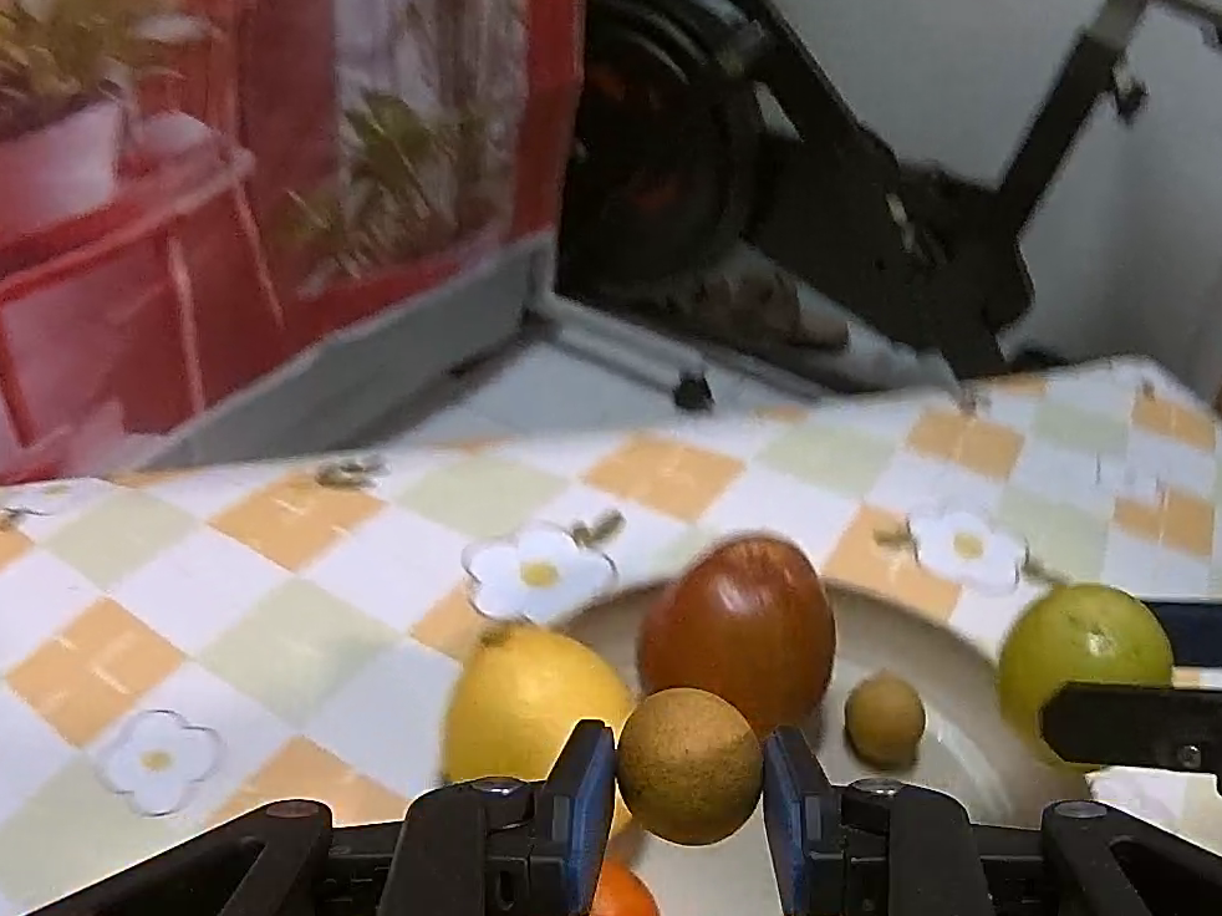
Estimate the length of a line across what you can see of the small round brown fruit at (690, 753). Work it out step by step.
Real size ≈ 2.6 cm
Opposite edges: (690, 688), (690, 846)
Size in pixels = 846 − 688 = 158 px
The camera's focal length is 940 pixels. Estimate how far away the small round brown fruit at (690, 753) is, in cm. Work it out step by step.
Depth = focal length × real size / size in pixels = 940 × 2.6 / 158 = 15.5 cm
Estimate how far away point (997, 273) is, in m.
1.098
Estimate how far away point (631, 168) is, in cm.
124.4
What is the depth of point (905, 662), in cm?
31.5
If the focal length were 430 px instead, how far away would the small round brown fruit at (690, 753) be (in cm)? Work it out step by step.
Depth = focal length × real size / size in pixels = 430 × 2.6 / 158 = 7.1 cm
